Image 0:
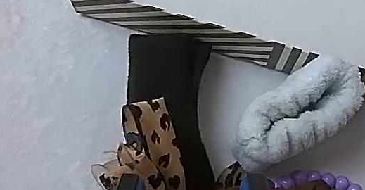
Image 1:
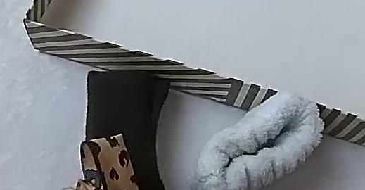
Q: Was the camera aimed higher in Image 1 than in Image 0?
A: Yes
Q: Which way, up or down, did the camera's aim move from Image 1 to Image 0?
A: Down
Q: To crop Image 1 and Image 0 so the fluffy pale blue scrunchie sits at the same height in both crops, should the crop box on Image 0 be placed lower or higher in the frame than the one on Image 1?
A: Higher
